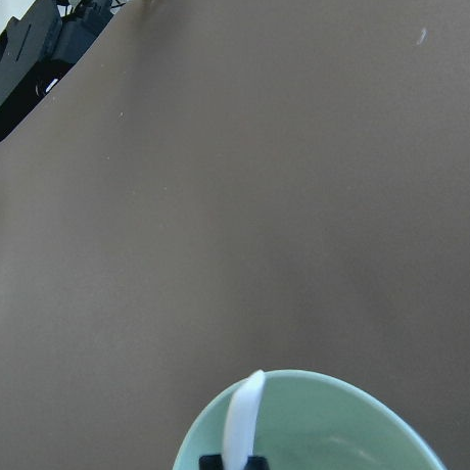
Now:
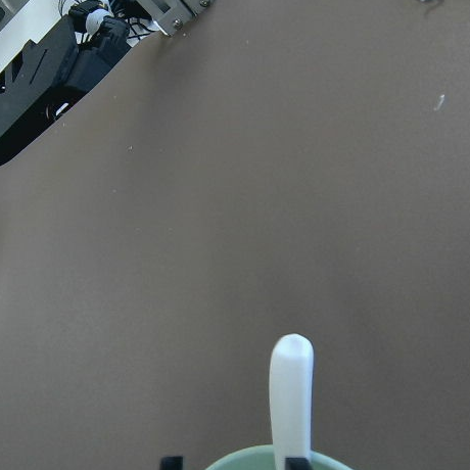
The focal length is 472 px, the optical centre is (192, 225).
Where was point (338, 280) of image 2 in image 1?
[331, 220]
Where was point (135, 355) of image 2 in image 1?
[140, 312]
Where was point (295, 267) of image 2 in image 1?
[289, 212]
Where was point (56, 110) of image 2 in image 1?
[45, 86]
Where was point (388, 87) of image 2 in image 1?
[371, 26]
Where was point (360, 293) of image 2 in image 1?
[352, 230]
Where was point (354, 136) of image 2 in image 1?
[339, 79]
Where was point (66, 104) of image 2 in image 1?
[55, 79]
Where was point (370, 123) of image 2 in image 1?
[354, 64]
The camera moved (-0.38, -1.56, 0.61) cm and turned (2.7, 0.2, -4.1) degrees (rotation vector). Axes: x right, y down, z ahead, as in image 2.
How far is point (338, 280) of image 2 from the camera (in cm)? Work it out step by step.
Same point in image 1: (331, 220)
Lens distortion: small
Corrected for the turn = (331, 220) rotated by (-2.7, -0.2, 4.1) degrees = (329, 252)
Disparity in y = 252 - 280 = -28 px
Pixels from centre = 252 - 225 = 27 px
Depth = (focal length × move down - pixels from centre × move ahead) / disparity = (472 × (-1.56) - 27 × 0.61) / (-28) = (-736.32 - 16.47) / (-28) = -752.79 / (-28) = 26.9 cm
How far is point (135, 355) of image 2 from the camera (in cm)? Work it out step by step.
Same point in image 1: (140, 312)
Lens distortion: small
Corrected for the turn = (140, 312) rotated by (-2.7, -0.2, 4.1) degrees = (131, 331)
Disparity in y = 331 - 355 = -24 px
Pixels from centre = 331 - 225 = 106 px
Depth = (focal length × move down - pixels from centre × move ahead) / disparity = (472 × (-1.56) - 106 × 0.61) / (-24) = (-736.32 - 64.66) / (-24) = -800.98 / (-24) = 33.4 cm
